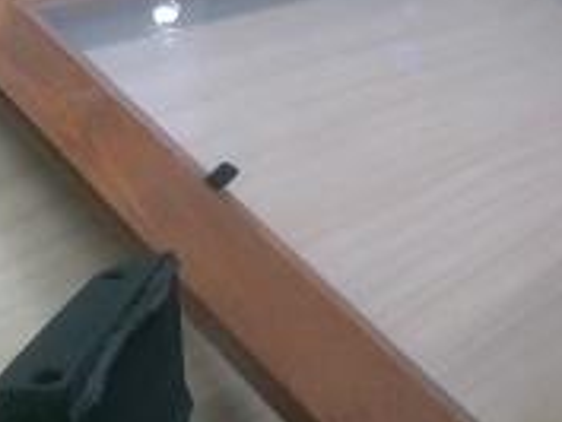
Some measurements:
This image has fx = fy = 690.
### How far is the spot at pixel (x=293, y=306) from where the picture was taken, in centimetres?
10.1 cm

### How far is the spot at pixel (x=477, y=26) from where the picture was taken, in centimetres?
25.3 cm

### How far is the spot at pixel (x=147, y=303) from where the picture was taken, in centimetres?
8.5 cm

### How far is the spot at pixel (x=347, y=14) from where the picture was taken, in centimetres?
23.4 cm

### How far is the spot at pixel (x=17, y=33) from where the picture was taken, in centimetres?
16.2 cm

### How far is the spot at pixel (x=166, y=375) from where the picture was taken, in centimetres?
8.6 cm

